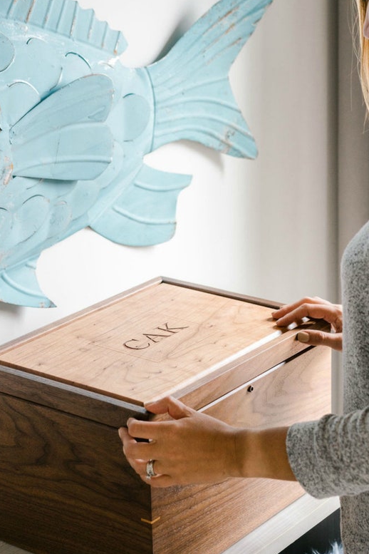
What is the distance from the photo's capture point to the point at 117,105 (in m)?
1.31

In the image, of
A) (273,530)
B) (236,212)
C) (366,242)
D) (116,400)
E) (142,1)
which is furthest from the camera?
(236,212)

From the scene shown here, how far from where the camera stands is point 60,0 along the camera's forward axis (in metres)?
1.21

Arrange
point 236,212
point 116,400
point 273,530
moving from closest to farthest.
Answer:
1. point 116,400
2. point 273,530
3. point 236,212

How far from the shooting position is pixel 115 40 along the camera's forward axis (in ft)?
4.26

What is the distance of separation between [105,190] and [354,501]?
0.66m

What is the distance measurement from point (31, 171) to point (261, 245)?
65 centimetres

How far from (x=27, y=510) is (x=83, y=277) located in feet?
1.37

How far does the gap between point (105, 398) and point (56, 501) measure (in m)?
0.17

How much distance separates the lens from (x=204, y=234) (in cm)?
158

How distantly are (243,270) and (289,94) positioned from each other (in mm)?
371

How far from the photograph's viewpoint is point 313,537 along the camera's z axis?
5.67 feet

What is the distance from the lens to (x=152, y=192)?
143 cm

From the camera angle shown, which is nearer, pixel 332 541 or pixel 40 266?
pixel 40 266

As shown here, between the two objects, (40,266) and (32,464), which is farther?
(40,266)

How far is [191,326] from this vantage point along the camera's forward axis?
118cm

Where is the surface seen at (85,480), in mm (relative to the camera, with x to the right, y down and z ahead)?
(-117, 240, 996)

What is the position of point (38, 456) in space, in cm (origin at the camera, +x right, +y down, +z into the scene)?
(-18, 22, 104)

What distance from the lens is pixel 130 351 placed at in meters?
1.09

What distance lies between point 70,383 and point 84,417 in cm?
5

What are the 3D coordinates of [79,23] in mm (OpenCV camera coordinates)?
(-154, -370, 1241)

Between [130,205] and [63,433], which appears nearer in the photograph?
[63,433]

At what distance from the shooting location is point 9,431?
106 centimetres
